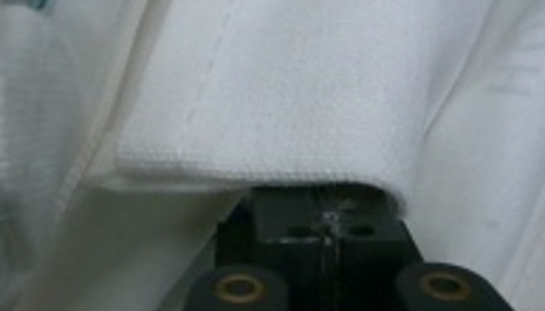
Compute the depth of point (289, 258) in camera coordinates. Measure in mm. Roughly 81mm.
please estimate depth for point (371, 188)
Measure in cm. Close to 10.0cm.
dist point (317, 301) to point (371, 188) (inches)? ~1.0in
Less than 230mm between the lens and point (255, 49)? Yes
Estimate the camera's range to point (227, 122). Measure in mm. 111mm from the camera.
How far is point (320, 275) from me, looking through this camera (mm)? About 81mm.
